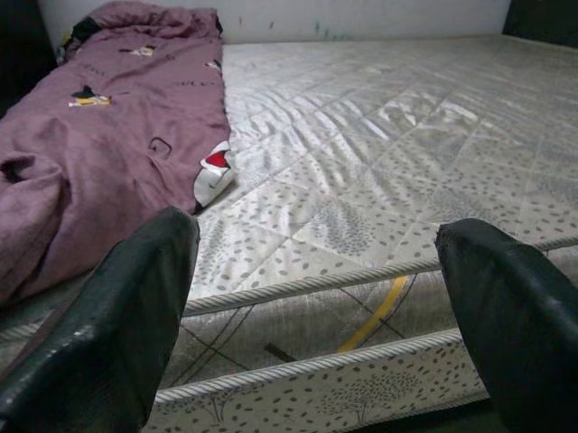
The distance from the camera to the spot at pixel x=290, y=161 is 552 millimeters.
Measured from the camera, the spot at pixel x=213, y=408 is 328 millimeters away.
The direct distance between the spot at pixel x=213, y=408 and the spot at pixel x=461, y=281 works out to 307 millimeters.
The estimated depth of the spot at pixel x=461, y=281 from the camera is 89 millimeters.
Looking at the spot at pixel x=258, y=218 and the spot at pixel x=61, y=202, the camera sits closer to the spot at pixel x=61, y=202.
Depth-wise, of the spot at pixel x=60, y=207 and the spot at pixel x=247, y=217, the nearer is the spot at pixel x=60, y=207.
